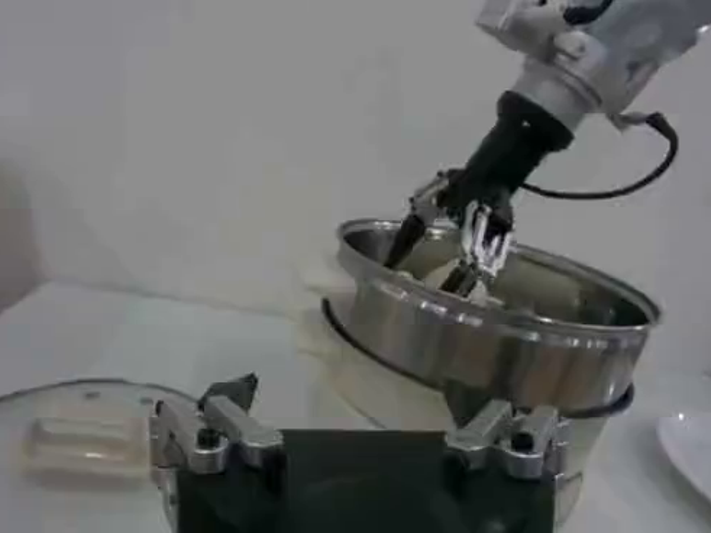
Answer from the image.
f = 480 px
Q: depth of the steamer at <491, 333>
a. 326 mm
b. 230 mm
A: a
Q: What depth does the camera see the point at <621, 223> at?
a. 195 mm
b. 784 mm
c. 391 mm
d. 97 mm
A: b
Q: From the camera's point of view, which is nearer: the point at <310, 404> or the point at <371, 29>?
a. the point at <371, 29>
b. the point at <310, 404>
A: b
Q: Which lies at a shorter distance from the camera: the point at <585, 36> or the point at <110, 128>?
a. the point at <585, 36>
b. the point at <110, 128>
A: a
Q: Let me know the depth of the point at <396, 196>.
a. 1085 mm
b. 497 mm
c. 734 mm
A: c
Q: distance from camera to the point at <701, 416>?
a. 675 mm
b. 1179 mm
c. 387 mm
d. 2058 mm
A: a
